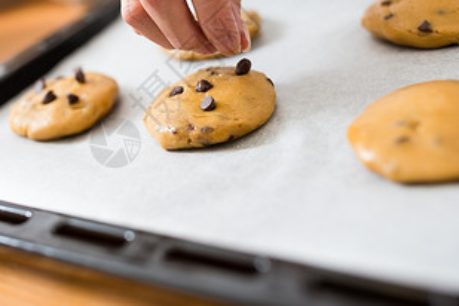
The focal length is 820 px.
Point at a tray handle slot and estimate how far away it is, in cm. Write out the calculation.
Location: (214, 260)
Opposite edges: (164, 254), (263, 271)
Apparent size = √((263 - 164)² + (271 - 254)²) = 100 px
Real size ≈ 3.9 cm
Depth = focal length × real size / apparent size = 820 × 3.9 / 100 = 32.0 cm
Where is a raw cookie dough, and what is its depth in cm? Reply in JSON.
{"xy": [433, 15], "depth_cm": 43.4}
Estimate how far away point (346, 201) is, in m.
0.334
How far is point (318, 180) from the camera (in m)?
0.351
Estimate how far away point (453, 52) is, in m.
0.423
